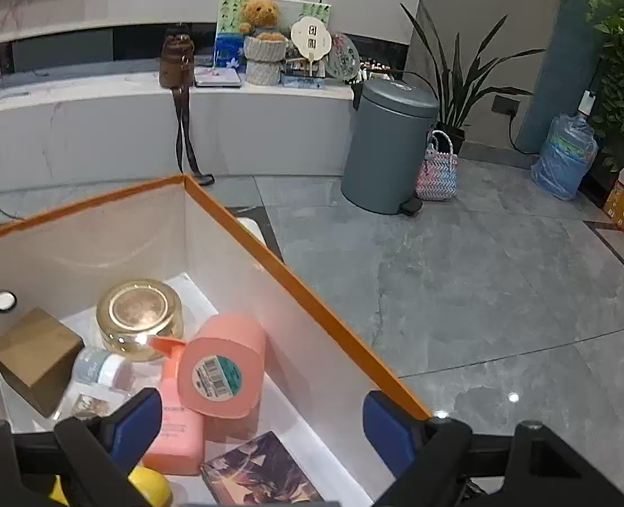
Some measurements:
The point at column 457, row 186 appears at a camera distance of 1.69 meters.
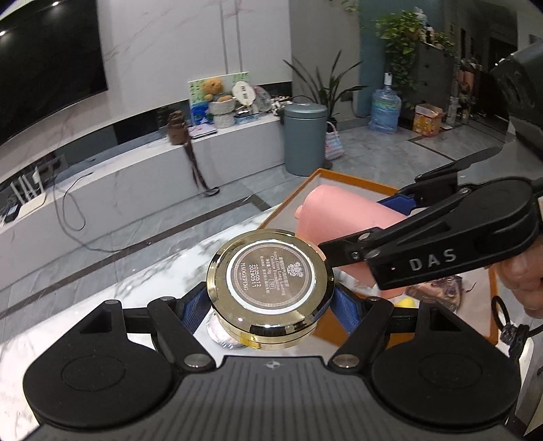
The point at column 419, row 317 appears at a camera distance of 0.08 meters.
